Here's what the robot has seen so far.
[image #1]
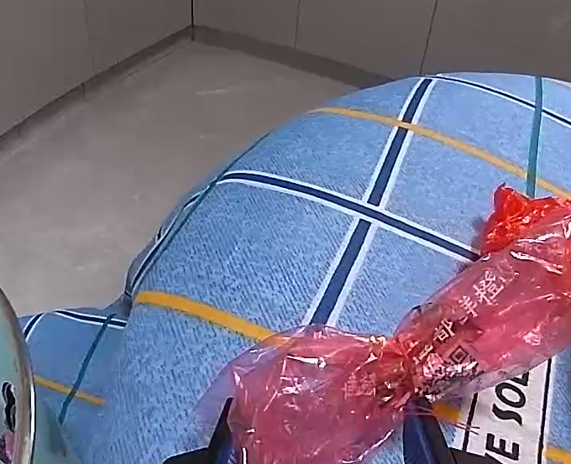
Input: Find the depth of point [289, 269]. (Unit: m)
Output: 0.205 metres
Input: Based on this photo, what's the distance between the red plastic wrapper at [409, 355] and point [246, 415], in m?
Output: 0.040 metres
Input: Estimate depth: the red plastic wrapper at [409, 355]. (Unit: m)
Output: 0.114 metres
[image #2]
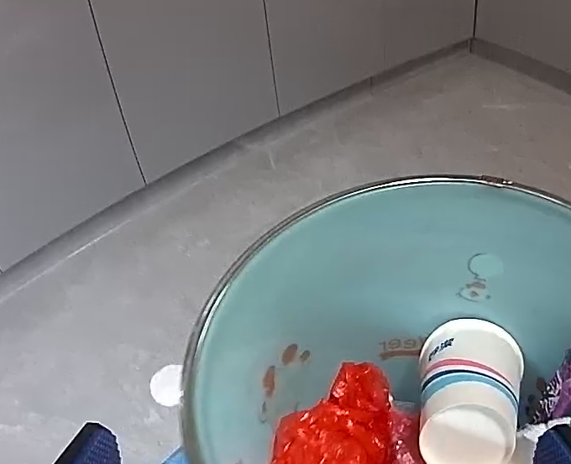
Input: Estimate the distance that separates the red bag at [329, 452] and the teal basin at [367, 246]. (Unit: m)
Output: 0.111 metres
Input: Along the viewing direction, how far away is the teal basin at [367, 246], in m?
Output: 0.279 metres
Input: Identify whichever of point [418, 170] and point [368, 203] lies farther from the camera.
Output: point [418, 170]
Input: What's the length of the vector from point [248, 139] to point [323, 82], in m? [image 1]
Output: 0.405 metres
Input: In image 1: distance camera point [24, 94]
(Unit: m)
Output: 1.219 metres
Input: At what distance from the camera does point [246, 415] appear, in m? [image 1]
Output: 0.103 metres
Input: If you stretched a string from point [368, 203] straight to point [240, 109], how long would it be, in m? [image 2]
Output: 1.047 metres
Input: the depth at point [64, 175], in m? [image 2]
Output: 1.039 metres
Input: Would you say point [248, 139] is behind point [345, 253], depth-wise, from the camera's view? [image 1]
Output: yes
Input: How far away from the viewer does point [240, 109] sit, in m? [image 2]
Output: 1.256 metres
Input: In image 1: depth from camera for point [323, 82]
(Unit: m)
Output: 1.612 metres
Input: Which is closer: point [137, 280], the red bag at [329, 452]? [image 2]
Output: the red bag at [329, 452]
